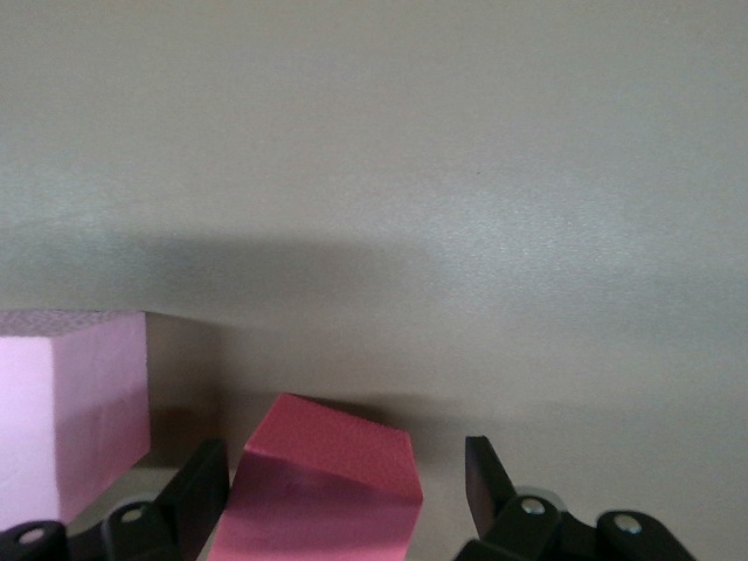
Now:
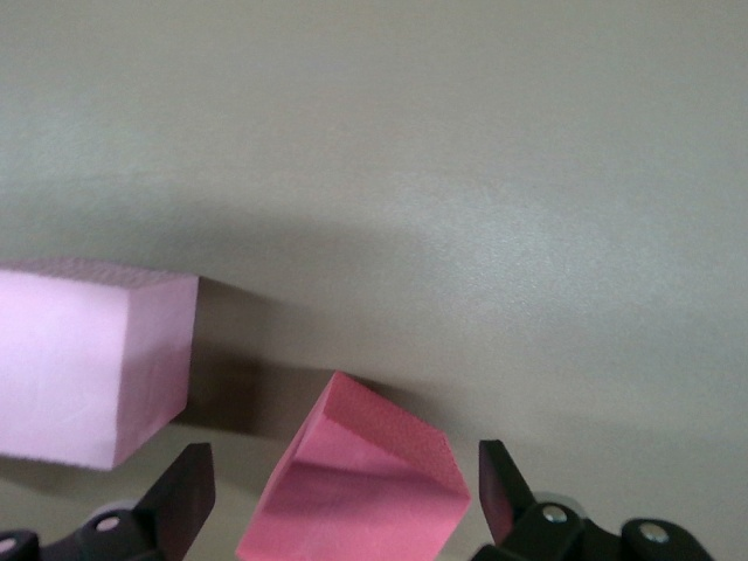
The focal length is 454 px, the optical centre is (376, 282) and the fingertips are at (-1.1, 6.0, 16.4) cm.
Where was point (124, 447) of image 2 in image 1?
[73, 501]
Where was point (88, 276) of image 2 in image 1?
[11, 329]
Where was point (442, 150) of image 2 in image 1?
[377, 148]
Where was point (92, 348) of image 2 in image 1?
[19, 407]
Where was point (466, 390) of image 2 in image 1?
[439, 392]
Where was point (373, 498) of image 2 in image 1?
[319, 513]
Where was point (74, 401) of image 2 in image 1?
[7, 464]
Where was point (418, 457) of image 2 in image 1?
[363, 467]
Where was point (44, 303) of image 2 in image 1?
out of view
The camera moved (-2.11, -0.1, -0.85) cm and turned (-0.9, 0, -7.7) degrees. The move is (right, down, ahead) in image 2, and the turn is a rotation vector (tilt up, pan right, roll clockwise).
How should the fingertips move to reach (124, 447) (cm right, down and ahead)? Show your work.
Match in image 1: (73, 501)
Lens distortion: small
With the camera's turn undone = (73, 501) rotated by (0.9, 0, 7.7) degrees = (49, 450)
Shift in x = 49 - 124 = -75 px
Pixels from centre = 49 - 376 = -327 px
Depth = (focal length × move right - pixels from centre × move ahead) / shift = (454 × (-2.11) - (-327) × (-0.85)) / (-75) = (-957.94 - 277.95) / (-75) = -1235.89 / (-75) = 16.5 cm
Right of the camera ≈ -9.3 cm
Down from the camera ≈ 6.1 cm
From the fingertips = (right, down, depth) - fingertips = (-9.3, 6.1, 16.5) - (-1.1, 6.0, 16.4) = (-8.2, 0.1, 0.1) cm
Would the fingertips close on that exact spot? no
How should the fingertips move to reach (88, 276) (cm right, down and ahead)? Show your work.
Match in image 1: (11, 329)
Lens distortion: small
With the camera's turn undone = (11, 329) rotated by (0.9, 0, 7.7) degrees = (9, 273)
Shift in x = 9 - 88 = -79 px
Pixels from centre = 9 - 376 = -367 px
Depth = (focal length × move right - pixels from centre × move ahead) / shift = (454 × (-2.11) - (-367) × (-0.85)) / (-79) = (-957.94 - 311.95) / (-79) = -1269.89 / (-79) = 16.1 cm
Right of the camera ≈ -10.4 cm
Down from the camera ≈ -0.2 cm
From the fingertips = (right, down, depth) - fingertips = (-10.4, -0.2, 16.1) - (-1.1, 6.0, 16.4) = (-9.3, -6.2, -0.3) cm
Would the fingertips close on that exact spot? no
